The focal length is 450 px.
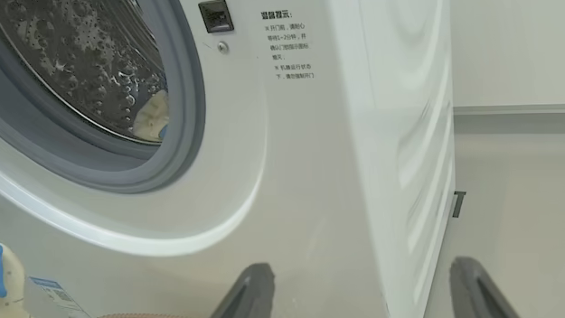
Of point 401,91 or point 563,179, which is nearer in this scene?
point 401,91

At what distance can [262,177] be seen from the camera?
401mm

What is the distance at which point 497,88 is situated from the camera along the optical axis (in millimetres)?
877

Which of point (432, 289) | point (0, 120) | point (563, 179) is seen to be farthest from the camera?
point (563, 179)

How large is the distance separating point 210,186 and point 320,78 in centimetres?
19.7

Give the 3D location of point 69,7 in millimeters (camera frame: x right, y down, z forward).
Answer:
(-269, -191, 646)

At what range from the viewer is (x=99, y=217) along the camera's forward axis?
23.23 inches

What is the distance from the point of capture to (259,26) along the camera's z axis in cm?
32.1

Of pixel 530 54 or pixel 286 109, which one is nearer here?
pixel 286 109

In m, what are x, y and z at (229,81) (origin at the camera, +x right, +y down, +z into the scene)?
(-0.042, -0.061, 0.384)

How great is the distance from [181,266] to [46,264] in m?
0.268

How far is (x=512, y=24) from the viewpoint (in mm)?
803

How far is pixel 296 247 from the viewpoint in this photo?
1.436 ft

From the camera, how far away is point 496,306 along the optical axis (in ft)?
0.280

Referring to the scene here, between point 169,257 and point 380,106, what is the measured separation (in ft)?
1.022

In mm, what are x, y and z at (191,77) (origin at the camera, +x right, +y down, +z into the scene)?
(-73, -66, 396)

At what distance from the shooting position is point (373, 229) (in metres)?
0.387

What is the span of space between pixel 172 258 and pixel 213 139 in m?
0.186

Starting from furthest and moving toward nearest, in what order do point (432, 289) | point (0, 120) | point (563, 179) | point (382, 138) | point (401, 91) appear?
point (563, 179)
point (432, 289)
point (0, 120)
point (401, 91)
point (382, 138)

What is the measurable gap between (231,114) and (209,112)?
0.023 metres

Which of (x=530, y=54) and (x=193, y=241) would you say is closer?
(x=193, y=241)

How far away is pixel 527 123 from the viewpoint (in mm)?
973

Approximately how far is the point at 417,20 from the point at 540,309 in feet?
1.426
